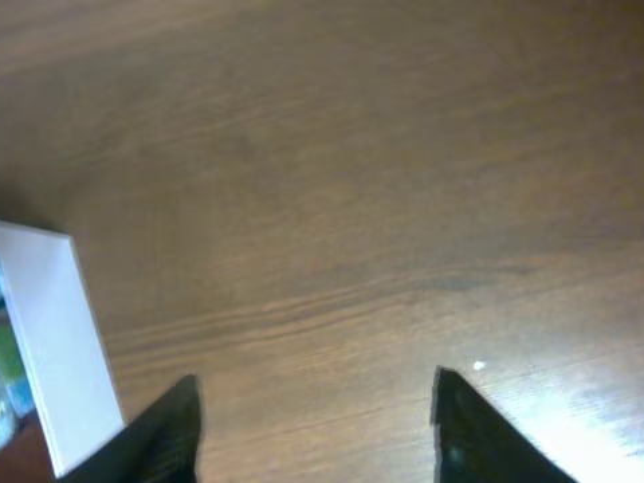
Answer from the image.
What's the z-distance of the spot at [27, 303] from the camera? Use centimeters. 26.1 cm
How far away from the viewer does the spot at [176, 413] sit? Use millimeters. 77 mm
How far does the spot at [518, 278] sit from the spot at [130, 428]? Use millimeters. 333 mm
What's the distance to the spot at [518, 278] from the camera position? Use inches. 13.6 in
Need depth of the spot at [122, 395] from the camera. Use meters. 0.329 m
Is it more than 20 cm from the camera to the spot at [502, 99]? yes
